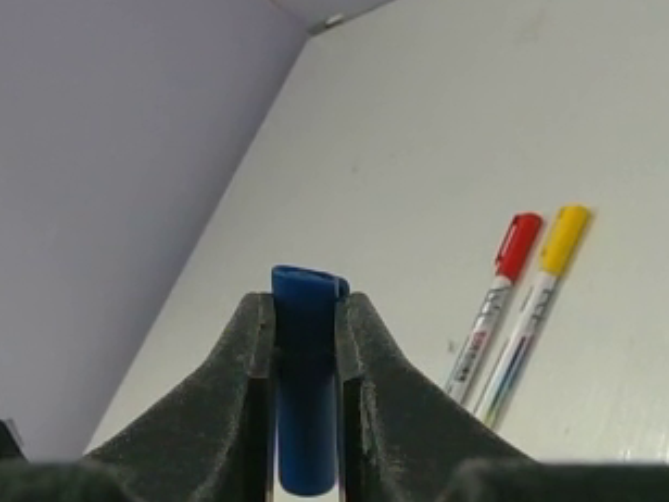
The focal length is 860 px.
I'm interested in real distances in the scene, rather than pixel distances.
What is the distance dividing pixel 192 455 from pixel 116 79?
0.820 metres

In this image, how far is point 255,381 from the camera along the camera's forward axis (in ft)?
0.338

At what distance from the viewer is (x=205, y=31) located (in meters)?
0.911

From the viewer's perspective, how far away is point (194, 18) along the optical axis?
90.5 cm

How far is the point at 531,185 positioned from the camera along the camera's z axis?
1.644ft

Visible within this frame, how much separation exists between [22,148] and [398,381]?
763 mm

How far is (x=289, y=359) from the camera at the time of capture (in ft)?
0.473

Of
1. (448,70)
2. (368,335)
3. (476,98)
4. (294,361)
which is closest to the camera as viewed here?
(368,335)

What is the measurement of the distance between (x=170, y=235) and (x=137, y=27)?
0.218m

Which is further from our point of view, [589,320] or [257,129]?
[257,129]

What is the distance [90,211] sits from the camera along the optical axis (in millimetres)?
828

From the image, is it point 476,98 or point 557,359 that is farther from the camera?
point 476,98

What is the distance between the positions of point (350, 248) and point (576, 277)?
21.4 centimetres

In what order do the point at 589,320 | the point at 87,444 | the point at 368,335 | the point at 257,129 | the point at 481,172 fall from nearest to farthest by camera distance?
the point at 368,335, the point at 589,320, the point at 481,172, the point at 87,444, the point at 257,129

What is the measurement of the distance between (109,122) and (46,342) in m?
0.224

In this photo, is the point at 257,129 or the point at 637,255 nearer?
the point at 637,255

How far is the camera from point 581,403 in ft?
1.270

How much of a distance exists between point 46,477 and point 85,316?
818 mm

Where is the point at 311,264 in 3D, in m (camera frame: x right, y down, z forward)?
(-0.018, 0.009, 0.646)

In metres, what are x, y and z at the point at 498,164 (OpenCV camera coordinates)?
(0.103, -0.055, 0.538)

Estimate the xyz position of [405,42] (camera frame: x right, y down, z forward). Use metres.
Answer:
(0.062, -0.184, 0.747)

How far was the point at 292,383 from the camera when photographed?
0.477 ft

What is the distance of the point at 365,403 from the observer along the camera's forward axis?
9.6 cm
